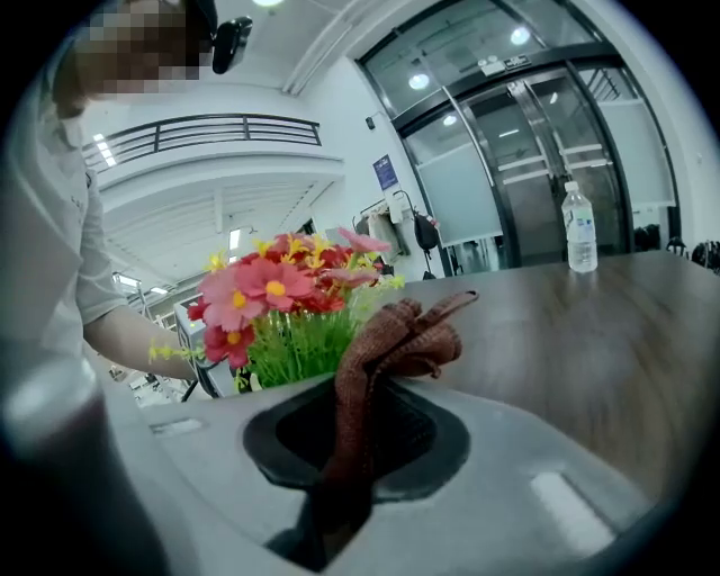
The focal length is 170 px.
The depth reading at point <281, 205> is 3.34 meters.
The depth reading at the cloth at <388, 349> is 0.09 meters.
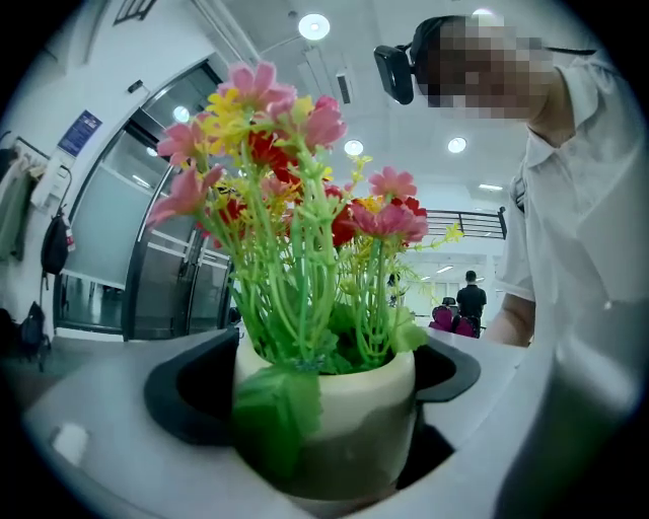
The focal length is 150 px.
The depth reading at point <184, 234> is 1.73 meters.
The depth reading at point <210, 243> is 2.14 meters.
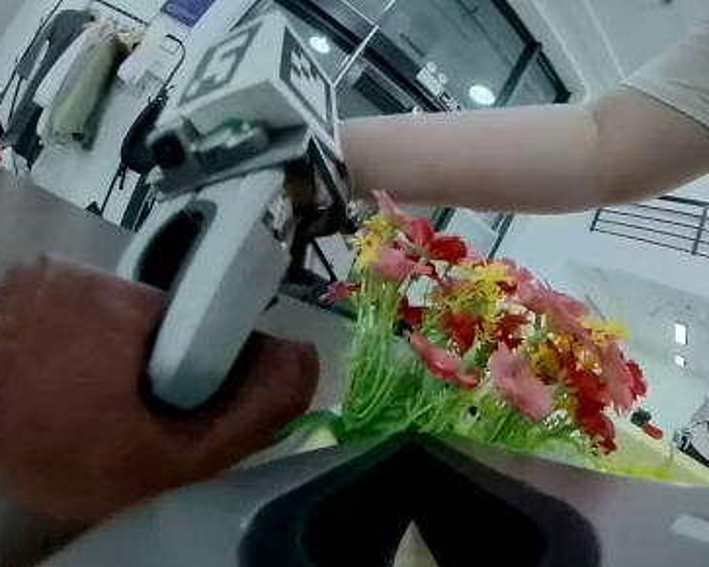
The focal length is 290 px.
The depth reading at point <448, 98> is 2.49 meters.
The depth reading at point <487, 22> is 2.49 meters.
